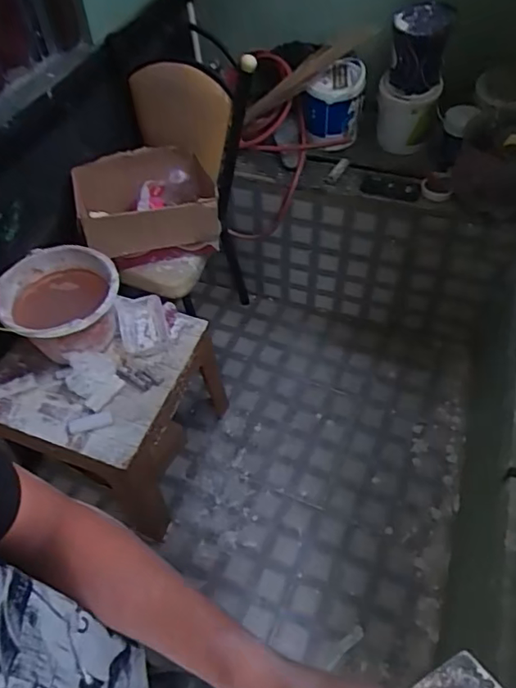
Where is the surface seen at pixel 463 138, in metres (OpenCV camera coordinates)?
(0.571, -0.571, 1.513)

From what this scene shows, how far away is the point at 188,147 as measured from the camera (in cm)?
142.7

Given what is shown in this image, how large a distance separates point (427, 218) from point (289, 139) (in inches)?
18.55

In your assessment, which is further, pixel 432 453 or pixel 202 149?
pixel 432 453

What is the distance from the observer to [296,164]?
164.8 centimetres

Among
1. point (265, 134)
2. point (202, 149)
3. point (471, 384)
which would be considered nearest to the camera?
point (202, 149)

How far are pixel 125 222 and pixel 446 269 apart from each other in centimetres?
98.3

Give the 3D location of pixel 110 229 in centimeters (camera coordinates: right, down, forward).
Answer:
(-37.1, -28.7, 137.1)

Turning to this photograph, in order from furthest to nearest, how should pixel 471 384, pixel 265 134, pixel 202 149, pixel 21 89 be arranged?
1. pixel 471 384
2. pixel 265 134
3. pixel 202 149
4. pixel 21 89

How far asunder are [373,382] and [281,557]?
67.7 centimetres

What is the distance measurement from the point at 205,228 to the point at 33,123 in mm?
476

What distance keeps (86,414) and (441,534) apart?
1.028 meters

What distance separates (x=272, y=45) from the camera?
5.769 ft

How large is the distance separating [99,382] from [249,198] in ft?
2.469

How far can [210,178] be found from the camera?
1.475 meters

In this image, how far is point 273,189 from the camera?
1.632 metres

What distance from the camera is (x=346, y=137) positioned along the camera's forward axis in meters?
1.657

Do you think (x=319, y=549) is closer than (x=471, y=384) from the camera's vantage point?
Yes

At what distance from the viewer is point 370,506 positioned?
5.253ft

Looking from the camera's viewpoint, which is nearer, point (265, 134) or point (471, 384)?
point (265, 134)

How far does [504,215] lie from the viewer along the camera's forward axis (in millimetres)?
1453

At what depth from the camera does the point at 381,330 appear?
194.4 centimetres

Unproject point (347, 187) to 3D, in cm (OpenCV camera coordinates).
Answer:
(26.4, -46.1, 160.4)
